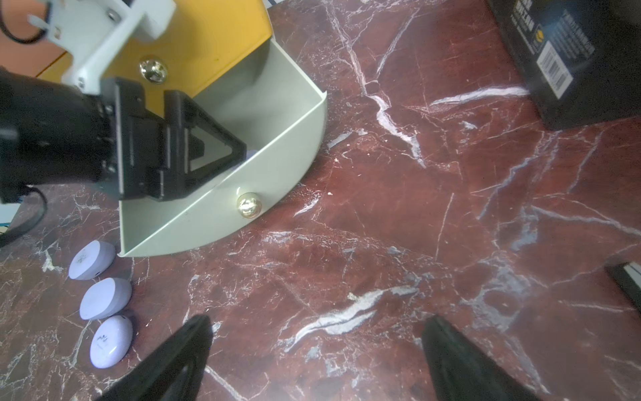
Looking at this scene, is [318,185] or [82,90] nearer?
[82,90]

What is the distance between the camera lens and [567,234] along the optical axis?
170mm

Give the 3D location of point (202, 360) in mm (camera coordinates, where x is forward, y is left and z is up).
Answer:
(90, 45, -61)

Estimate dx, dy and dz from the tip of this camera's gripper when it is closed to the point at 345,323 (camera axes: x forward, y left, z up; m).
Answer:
(0.104, -0.027, -0.053)

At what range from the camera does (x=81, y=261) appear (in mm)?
316

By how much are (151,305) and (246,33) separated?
0.31 m

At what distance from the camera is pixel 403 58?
28.7 centimetres

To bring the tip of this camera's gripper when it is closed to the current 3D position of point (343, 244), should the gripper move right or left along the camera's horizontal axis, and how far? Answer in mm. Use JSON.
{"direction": "right", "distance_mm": 28}

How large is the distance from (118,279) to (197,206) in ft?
0.66

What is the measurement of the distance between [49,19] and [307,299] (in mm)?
261

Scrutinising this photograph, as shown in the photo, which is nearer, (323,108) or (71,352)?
(323,108)

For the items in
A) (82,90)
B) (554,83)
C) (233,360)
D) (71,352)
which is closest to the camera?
(82,90)

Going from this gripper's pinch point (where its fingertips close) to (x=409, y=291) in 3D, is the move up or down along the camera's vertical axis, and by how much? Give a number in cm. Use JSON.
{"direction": "down", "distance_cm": 2.4}

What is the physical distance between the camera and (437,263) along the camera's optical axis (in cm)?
19.2

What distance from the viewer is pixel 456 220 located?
200 mm

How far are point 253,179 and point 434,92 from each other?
0.718ft

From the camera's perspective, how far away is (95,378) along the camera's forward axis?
26.8cm

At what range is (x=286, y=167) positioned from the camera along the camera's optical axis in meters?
0.21

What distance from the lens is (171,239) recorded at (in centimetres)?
20.8

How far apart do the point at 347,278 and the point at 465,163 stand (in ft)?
0.50

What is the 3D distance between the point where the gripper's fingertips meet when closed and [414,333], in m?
0.13

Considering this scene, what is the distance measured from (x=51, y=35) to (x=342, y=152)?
0.24 meters

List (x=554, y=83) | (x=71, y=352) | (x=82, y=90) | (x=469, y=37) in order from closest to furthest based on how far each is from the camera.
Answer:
(x=82, y=90) < (x=554, y=83) < (x=469, y=37) < (x=71, y=352)

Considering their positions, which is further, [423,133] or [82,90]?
[423,133]

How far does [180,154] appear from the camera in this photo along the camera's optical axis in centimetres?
14.9

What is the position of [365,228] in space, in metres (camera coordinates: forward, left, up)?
(0.224, -0.050, -0.029)

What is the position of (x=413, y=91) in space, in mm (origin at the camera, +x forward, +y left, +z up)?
(265, -116, 116)
